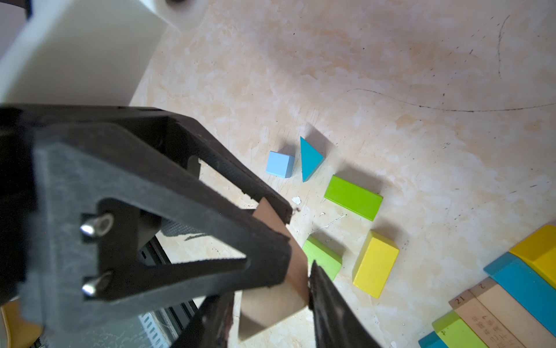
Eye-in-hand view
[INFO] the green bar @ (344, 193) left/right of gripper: right
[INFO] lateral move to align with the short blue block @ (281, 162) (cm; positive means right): +1
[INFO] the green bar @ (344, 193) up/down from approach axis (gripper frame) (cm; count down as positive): +4
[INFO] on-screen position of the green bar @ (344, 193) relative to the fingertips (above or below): above
